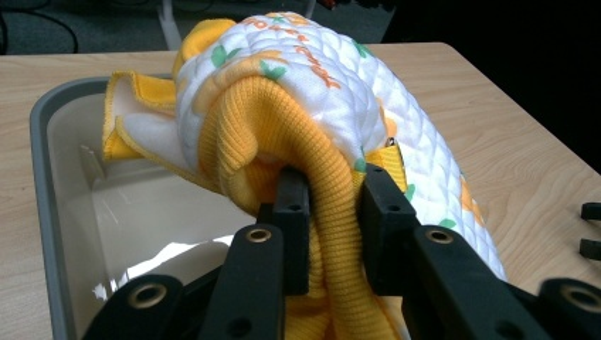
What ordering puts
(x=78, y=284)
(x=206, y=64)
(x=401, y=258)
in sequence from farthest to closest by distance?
1. (x=78, y=284)
2. (x=206, y=64)
3. (x=401, y=258)

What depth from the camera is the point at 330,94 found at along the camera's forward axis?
0.09m

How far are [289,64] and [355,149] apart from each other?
1.21 inches

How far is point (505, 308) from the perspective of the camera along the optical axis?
0.165 feet

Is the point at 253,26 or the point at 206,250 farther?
the point at 206,250

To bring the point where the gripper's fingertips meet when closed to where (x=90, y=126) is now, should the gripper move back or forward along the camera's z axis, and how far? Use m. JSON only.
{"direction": "forward", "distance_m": 0.107}

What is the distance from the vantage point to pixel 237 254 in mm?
64

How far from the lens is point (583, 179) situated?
46.6cm

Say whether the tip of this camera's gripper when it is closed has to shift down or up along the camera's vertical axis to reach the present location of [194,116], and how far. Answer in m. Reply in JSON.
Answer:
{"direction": "up", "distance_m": 0.024}

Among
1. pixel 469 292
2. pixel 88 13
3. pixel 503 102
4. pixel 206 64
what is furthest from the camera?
pixel 88 13

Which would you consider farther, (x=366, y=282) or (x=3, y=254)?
(x=3, y=254)

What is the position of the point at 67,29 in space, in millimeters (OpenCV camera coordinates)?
(-959, -581, 1253)

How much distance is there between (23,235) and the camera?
21.2cm

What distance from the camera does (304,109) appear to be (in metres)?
0.09

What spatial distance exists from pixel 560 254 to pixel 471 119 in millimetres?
221

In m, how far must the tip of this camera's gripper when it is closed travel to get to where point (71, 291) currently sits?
0.12

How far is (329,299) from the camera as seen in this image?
8.7 cm

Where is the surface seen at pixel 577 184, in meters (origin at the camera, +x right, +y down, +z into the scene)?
(0.410, 0.022, 0.452)

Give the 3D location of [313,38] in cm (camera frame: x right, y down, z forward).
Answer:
(0.5, -5.3, 12.3)

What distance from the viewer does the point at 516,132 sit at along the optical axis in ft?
1.63

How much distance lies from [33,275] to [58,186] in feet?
0.26

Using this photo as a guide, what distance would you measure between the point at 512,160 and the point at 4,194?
568 millimetres

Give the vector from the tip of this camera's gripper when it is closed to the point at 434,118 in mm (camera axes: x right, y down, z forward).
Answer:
(188, -85, 341)

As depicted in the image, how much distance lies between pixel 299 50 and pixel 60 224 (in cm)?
14.5

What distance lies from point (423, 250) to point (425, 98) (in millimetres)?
467

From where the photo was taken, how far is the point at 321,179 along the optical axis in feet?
0.29

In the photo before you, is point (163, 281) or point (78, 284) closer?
point (163, 281)
